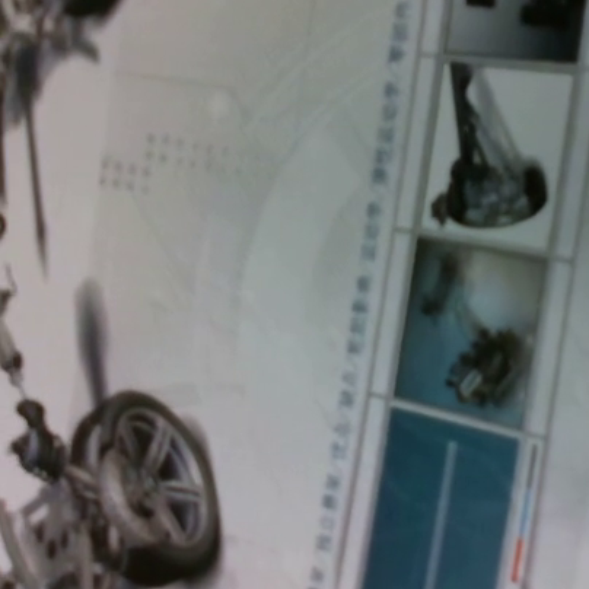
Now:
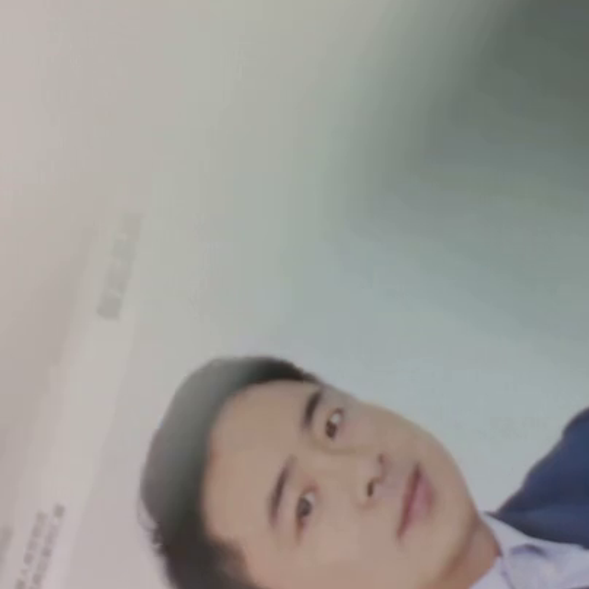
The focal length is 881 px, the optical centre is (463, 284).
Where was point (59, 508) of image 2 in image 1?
out of view
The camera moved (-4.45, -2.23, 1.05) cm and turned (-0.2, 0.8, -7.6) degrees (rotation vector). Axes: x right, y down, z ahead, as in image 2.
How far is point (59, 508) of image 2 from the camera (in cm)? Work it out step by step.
Match in image 1: out of view, so can't triangulate
Depth: about 17.3 cm
